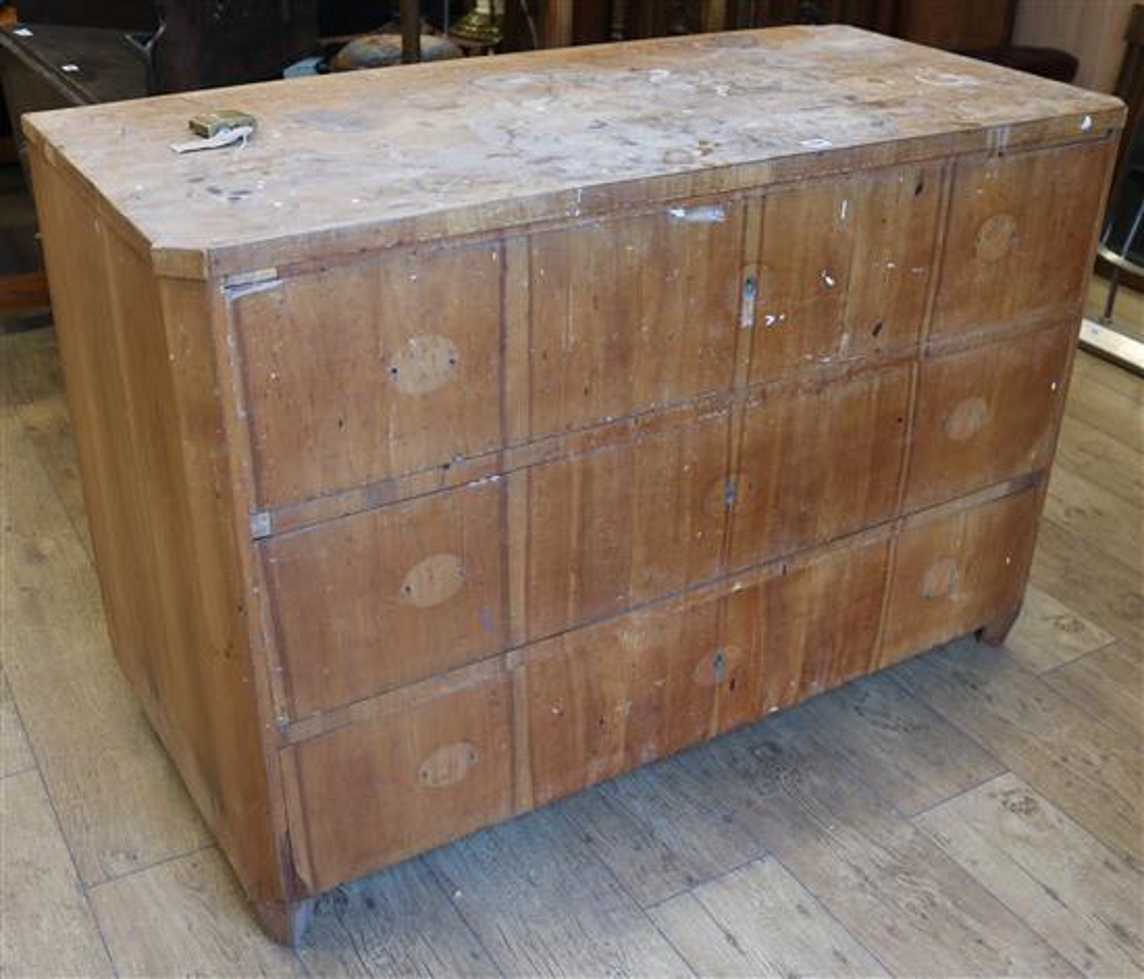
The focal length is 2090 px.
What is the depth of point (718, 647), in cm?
254.0
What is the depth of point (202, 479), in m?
2.085
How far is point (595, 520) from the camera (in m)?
2.333
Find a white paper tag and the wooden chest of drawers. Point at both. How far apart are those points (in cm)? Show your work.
White paper tag: pixel (215, 140), depth ≈ 223.4 cm
Wooden chest of drawers: pixel (552, 410), depth ≈ 223.0 cm
Gap in the image plane ≈ 46.2 cm
Depth gap = 223.4 - 223.0 = 0.4 cm
Total distance = √(gap in the image plane² + depth gap²) = √(46.2² + 0.4²) = 46.2 cm
